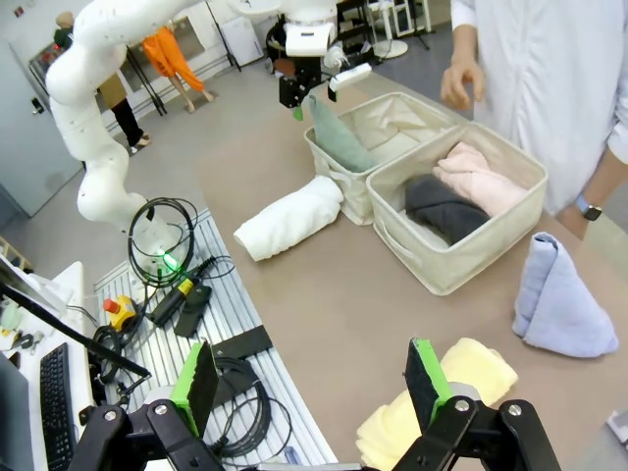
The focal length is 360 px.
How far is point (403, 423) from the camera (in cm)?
41.9
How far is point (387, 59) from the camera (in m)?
3.057
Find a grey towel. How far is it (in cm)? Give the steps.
Pixel: (433, 203)
Edge pixels: (432, 225), (454, 192)
Size in pixels = sqrt((454 - 432)^2 + (225 - 192)^2) = 40 px
True size ≈ 7.4 cm
Distance = focal length * true size / size in pixels = 360 * 7.4 / 40 = 66.6 cm
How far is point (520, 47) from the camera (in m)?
0.510
